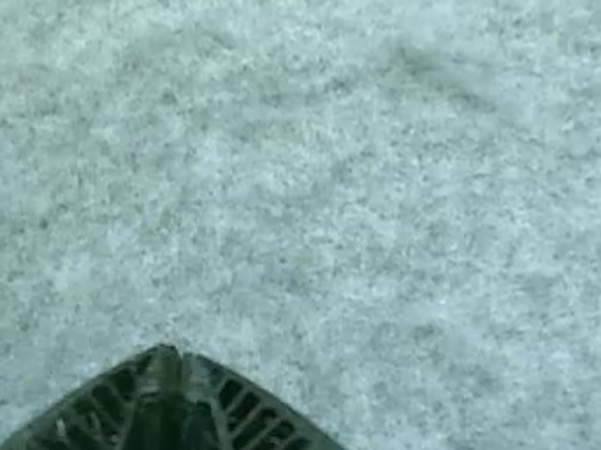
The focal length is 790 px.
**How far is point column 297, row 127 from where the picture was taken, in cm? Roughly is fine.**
About 17 centimeters from the camera.

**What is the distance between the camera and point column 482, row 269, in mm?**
It's about 164 millimeters away.

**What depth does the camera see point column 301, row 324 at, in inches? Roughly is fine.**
I'd estimate 6 inches.

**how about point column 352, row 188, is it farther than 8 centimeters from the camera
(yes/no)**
Yes.

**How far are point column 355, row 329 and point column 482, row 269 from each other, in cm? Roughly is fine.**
Close to 3 centimeters.

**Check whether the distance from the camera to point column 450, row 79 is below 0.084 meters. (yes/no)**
No.

